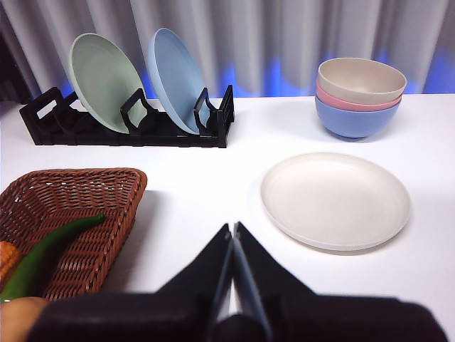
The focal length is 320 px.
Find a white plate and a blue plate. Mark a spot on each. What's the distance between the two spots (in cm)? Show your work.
White plate: at (334, 199), depth ≈ 46.8 cm
Blue plate: at (178, 78), depth ≈ 62.6 cm
Offset across the image ≈ 33.8 cm
Depth offset = 62.6 − 46.8 = 15.8 cm
Distance = √(offset across the image² + depth offset²) = √(33.8² + 15.8²) = 37.3 cm
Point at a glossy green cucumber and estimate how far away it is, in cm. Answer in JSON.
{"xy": [49, 250], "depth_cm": 37.8}
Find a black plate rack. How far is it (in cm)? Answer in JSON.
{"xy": [131, 127], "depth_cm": 61.8}
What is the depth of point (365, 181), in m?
0.488
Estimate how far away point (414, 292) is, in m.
0.350
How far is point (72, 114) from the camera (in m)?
0.689
